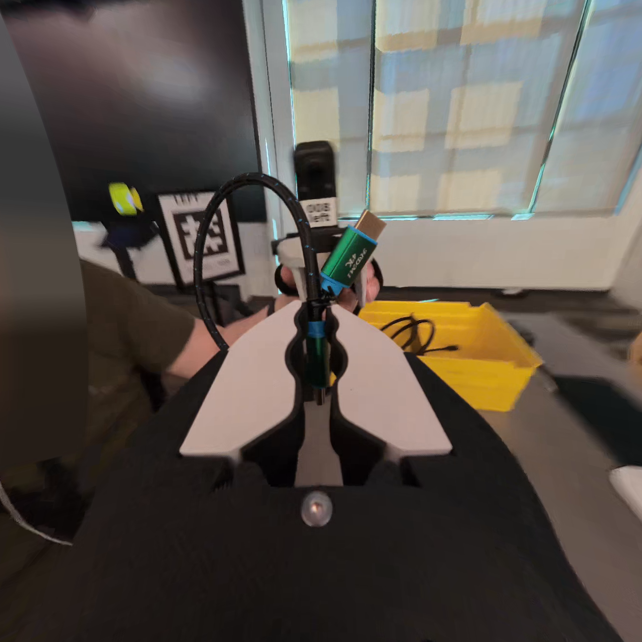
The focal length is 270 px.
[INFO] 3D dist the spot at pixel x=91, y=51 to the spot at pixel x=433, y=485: 6.4 ft
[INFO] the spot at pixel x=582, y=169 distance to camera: 7.8 ft
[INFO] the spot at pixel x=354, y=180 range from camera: 8.6 ft
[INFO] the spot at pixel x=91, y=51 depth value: 3.9 ft
